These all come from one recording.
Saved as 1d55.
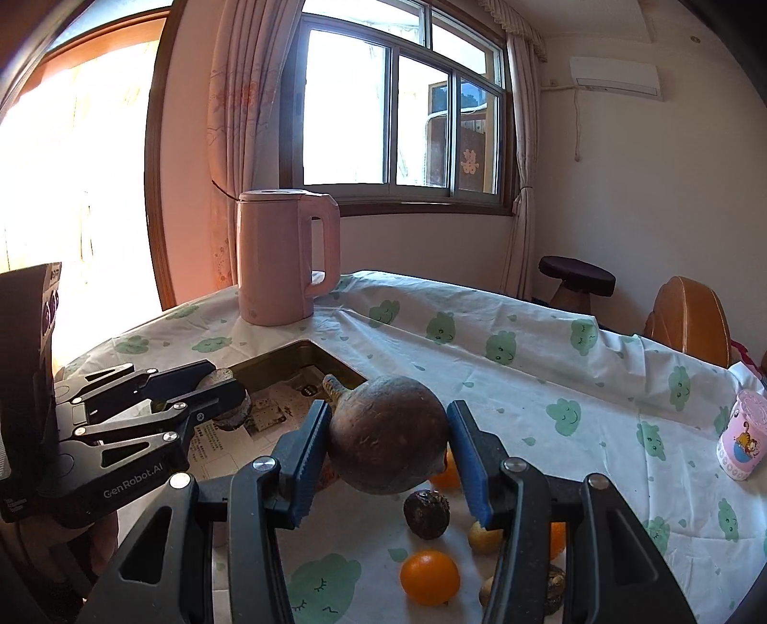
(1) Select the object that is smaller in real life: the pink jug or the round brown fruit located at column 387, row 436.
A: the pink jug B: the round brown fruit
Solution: B: the round brown fruit
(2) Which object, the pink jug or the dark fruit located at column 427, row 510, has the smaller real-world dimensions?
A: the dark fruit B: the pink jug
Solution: A: the dark fruit
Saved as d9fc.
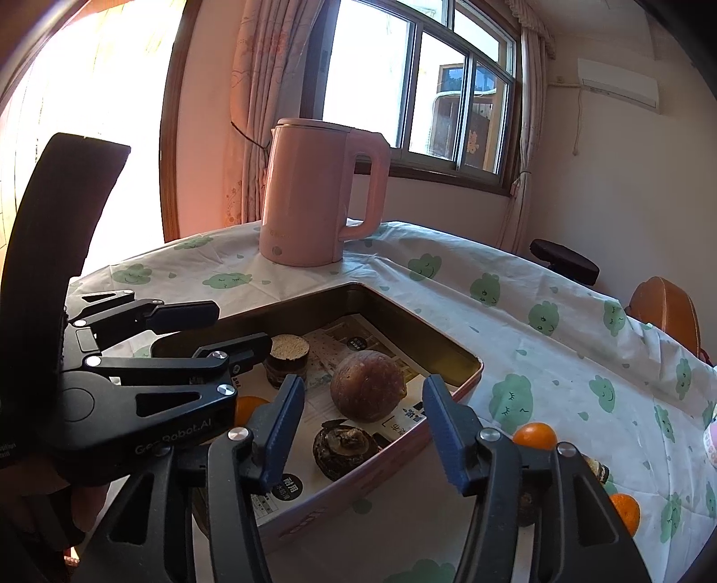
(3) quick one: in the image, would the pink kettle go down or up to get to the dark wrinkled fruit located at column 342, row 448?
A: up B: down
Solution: B: down
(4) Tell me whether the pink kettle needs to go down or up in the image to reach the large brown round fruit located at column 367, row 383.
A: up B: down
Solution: B: down
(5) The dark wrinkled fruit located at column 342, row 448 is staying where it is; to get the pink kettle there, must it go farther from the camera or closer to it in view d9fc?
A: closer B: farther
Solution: A: closer
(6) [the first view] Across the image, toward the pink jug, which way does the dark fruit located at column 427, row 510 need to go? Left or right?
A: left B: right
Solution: A: left
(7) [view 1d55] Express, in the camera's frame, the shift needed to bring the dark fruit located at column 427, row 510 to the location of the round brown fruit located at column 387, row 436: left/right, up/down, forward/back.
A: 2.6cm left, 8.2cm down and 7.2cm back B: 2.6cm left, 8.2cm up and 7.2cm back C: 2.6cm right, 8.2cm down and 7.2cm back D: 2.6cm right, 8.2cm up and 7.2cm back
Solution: B: 2.6cm left, 8.2cm up and 7.2cm back
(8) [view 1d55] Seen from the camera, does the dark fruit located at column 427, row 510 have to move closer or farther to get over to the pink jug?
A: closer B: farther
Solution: B: farther
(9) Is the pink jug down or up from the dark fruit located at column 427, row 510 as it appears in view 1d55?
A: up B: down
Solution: A: up
